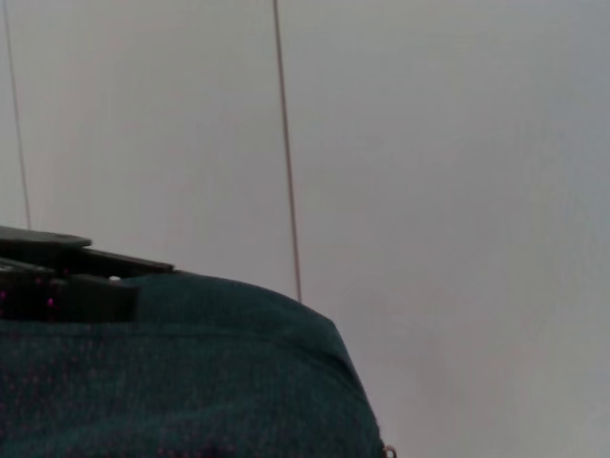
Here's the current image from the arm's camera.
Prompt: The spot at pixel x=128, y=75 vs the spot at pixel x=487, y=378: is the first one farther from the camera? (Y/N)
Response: Y.

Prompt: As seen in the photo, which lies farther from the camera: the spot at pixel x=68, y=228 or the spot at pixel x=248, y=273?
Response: spot at pixel x=68, y=228

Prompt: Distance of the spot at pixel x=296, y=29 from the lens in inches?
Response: 19

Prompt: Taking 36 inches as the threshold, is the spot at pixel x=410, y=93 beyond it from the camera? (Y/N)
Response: N.

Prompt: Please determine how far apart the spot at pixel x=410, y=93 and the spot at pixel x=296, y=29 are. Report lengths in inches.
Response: 4

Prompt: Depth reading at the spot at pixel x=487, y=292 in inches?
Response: 16

